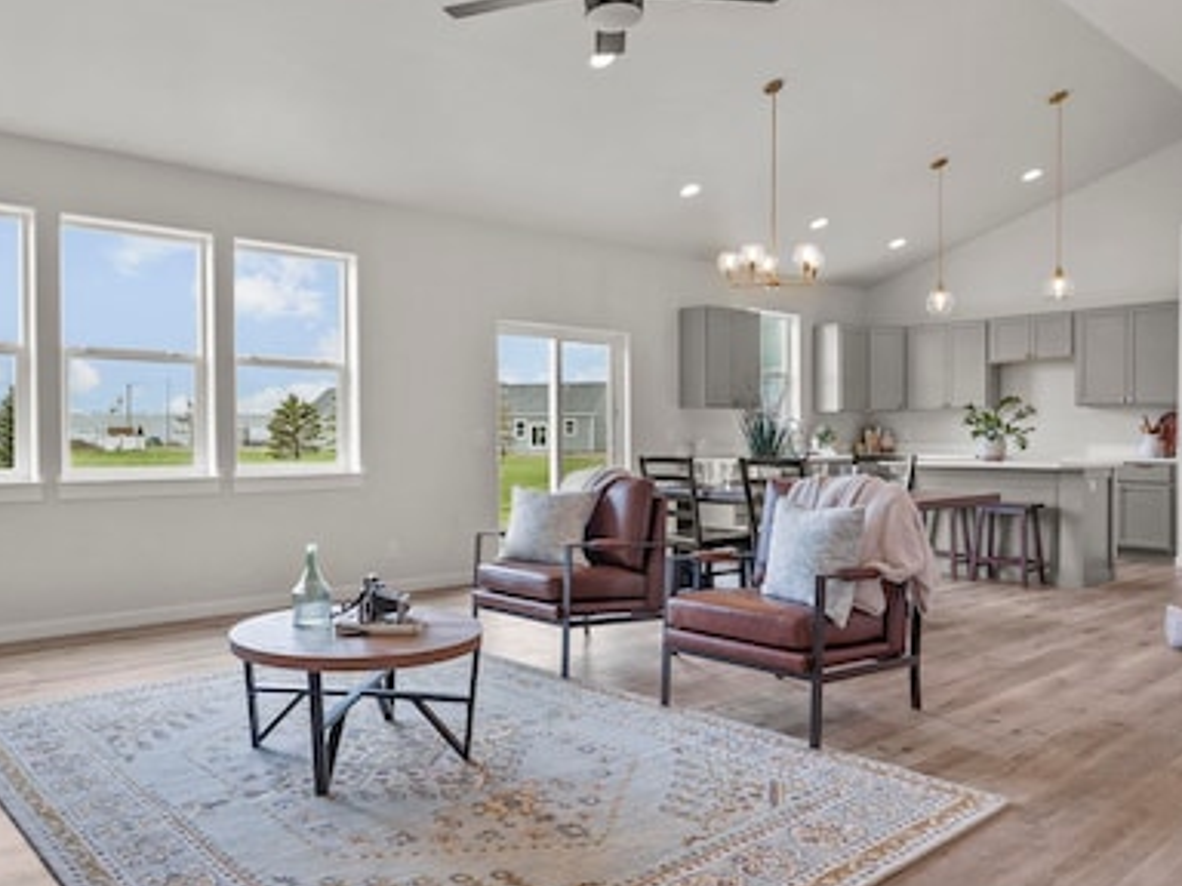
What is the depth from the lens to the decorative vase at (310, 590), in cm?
337.9
